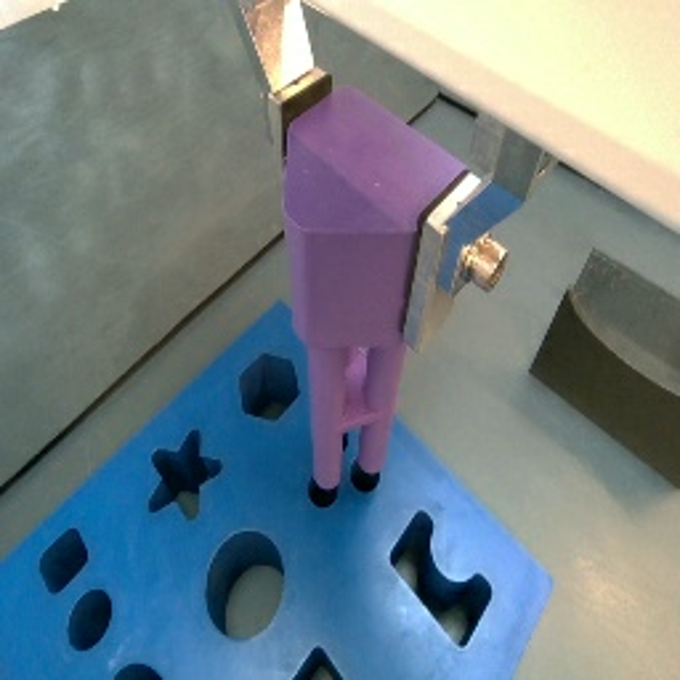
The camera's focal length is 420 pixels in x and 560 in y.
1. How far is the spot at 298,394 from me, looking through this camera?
I'd say 312 millimeters.
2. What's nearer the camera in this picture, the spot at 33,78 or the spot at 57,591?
The spot at 57,591 is closer to the camera.
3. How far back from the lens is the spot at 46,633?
Approximately 216 millimeters.
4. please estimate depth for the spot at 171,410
The camera is 280 millimeters from the spot at 171,410.
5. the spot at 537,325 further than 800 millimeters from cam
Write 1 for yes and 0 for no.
0
